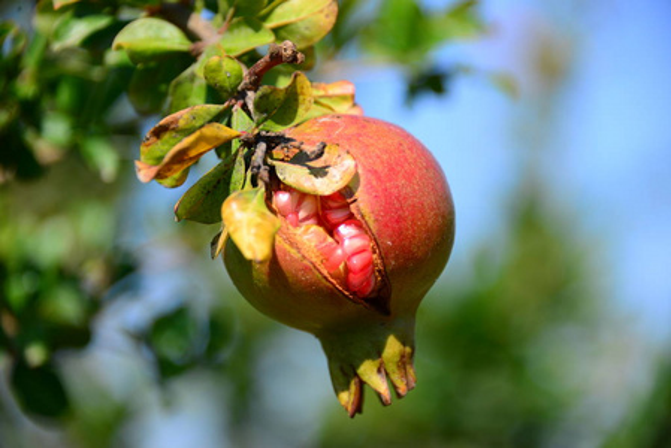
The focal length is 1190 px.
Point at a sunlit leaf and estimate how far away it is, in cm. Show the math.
Position in the image: (187, 151)
Endpoints: (139, 178), (229, 127)
Apparent span = √((229 − 139)² + (178 − 127)²) = 103 px
Real span ≈ 3.1 cm
Depth = focal length × real span ÷ apparent span = 1190 × 3.1 ÷ 103 = 35.8 cm
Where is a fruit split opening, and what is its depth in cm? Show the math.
Position in the image: (336, 238)
Endpoints: (284, 185), (375, 285)
Apparent span = √((375 − 284)² + (285 − 185)²) = 135 px
Real span ≈ 4.2 cm
Depth = focal length × real span ÷ apparent span = 1190 × 4.2 ÷ 135 = 37.0 cm
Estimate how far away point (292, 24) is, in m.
0.421
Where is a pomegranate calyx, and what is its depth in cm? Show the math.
Position in the image: (371, 362)
Endpoints: (332, 380), (413, 341)
Apparent span = √((413 − 332)² + (380 − 341)²) = 90 px
Real span ≈ 3.0 cm
Depth = focal length × real span ÷ apparent span = 1190 × 3.0 ÷ 90 = 39.7 cm
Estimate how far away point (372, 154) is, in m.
0.368
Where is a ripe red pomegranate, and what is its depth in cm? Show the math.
Position in the image: (356, 256)
Endpoints: (347, 411), (377, 121)
Apparent span = √((377 − 347)² + (411 − 121)²) = 292 px
Real span ≈ 9.1 cm
Depth = focal length × real span ÷ apparent span = 1190 × 9.1 ÷ 292 = 37.1 cm
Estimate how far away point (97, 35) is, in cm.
46.9
